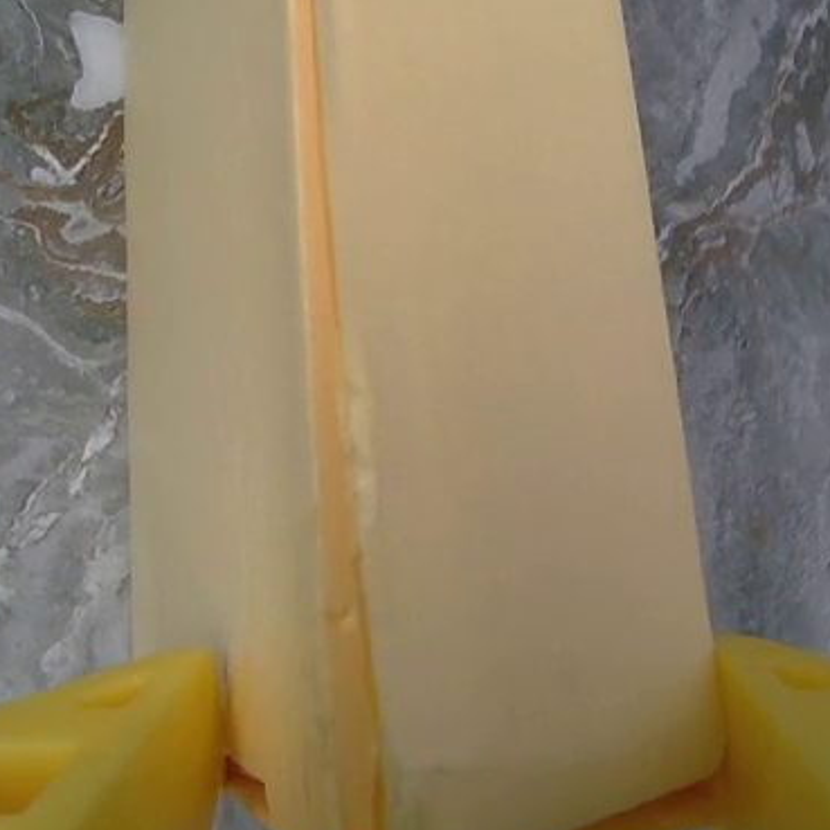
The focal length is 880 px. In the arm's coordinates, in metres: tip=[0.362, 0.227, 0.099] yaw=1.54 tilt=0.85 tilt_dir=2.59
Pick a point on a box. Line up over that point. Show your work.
Box: at (423, 309)
Spot straight below the gripper: (456, 684)
Error right in the picture ≈ -0.014 m
Error up in the picture ≈ 0.035 m
Picture right, in the arm's axes = (cos(yaw), sin(yaw)) = (cos(1.54), sin(1.54)) = (0.031, 1.000)
Picture up, in the arm's axes = (-sin(yaw), cos(yaw)) = (-1.000, 0.031)
Move = error right × picture right + error up × picture up = -0.014 × (0.031, 1.000) + 0.035 × (-1.000, 0.031) = (-0.035, -0.013) m
Goal = tip + move = (0.362, 0.227) + (-0.035, -0.013) = (0.327, 0.214) m
Length of the move = √((-0.035)² + (-0.013)²) = 0.037 m
Lined up to begin with (within 0.02 m)? 0.037 ≥ 0.02, so no
